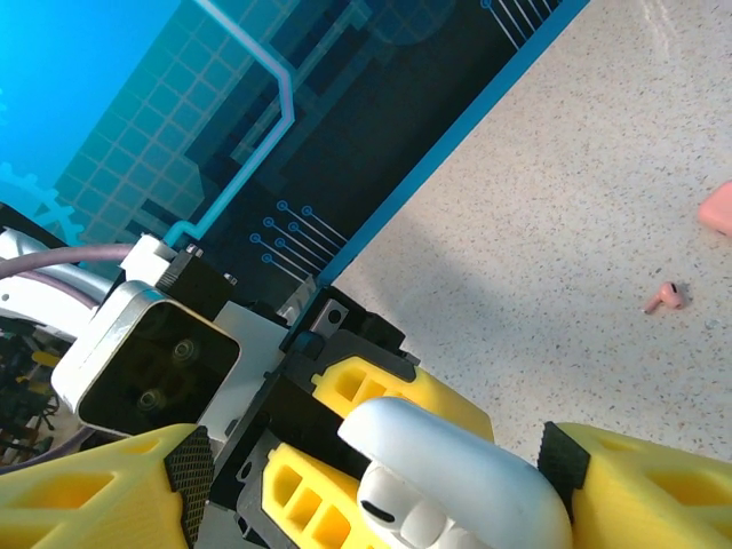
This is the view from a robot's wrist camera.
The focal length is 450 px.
Camera-wise, the salmon earbud at (662, 299) or the spot at (16, 178), which is closer? Answer: The salmon earbud at (662, 299).
How far from the camera would you say the spot at (165, 286) is? Report lengths in centimeters. No need to be exact. Spell it out. Answer: Fifteen centimetres.
the depth at the spot at (168, 387)? Report lengths in centimeters. No need to be exact. Spell it out. Answer: Fourteen centimetres.
How far is the spot at (462, 243) from me, looking through this camera? Report lengths in centimeters. No need to be exact. Spell it out. Answer: Fifty-eight centimetres.
